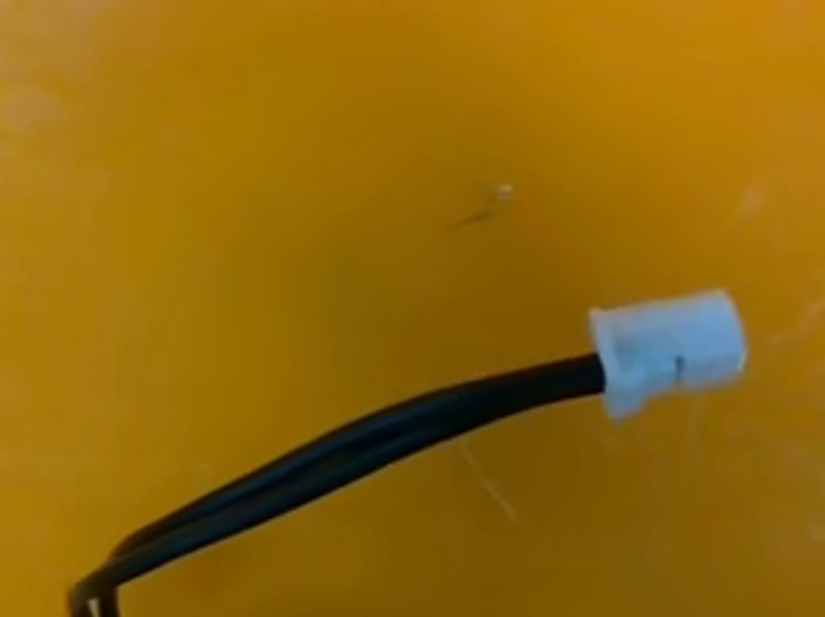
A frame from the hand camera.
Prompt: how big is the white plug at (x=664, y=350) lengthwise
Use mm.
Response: 13 millimeters

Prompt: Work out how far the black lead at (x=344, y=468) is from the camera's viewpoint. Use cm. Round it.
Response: 10 centimeters

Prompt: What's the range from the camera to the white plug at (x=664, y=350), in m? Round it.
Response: 0.10 meters

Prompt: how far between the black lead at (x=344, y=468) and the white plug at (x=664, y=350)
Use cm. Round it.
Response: 3 centimeters

